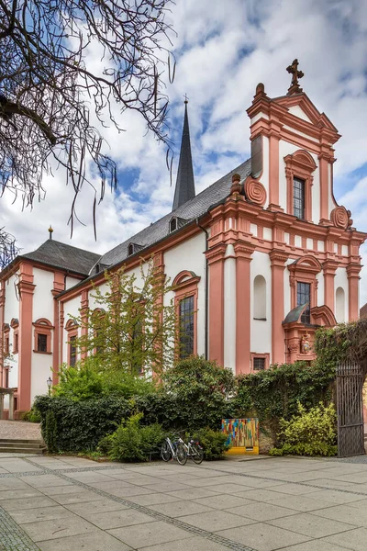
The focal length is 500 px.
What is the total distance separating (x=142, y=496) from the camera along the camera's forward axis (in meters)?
8.42

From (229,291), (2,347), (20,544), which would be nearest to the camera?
(20,544)

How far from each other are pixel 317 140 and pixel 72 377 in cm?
1742

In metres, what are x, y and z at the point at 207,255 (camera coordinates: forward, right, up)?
(22.34, 1.09, 0.88)

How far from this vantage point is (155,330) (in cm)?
2275

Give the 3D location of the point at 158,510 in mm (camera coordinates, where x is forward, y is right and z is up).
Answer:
(7320, -370, -3441)

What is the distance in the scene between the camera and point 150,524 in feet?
21.1

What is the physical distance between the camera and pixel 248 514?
696cm

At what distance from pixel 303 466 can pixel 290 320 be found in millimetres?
10442

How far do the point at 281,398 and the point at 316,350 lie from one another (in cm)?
182

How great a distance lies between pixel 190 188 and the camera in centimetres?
4191

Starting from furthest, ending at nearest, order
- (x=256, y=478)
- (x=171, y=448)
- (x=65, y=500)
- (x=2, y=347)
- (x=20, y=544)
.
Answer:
(x=2, y=347) > (x=171, y=448) > (x=256, y=478) > (x=65, y=500) > (x=20, y=544)

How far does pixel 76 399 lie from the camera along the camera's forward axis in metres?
16.0

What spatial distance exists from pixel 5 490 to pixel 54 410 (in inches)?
276

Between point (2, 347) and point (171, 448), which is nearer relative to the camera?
point (171, 448)

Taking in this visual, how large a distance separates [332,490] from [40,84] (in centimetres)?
803

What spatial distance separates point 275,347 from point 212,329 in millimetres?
2947

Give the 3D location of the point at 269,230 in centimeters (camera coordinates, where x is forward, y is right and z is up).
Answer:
(2284, 393, 208)

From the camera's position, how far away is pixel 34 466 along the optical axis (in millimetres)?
12656

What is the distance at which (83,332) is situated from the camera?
3622 cm

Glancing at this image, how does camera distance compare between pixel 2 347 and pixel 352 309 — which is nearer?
pixel 352 309

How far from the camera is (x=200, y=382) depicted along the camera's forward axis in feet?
53.3
